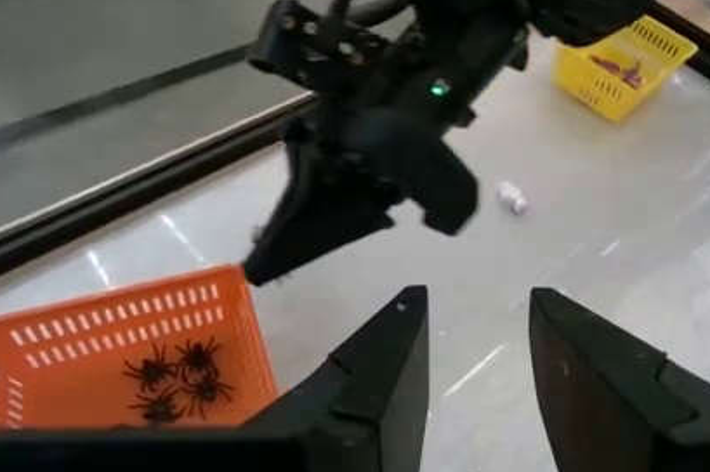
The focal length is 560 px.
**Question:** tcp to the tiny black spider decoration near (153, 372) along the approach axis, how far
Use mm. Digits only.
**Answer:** 212

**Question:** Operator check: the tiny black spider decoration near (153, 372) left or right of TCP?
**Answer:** left

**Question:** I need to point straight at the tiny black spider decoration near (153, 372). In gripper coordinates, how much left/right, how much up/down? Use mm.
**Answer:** left 192 / down 167

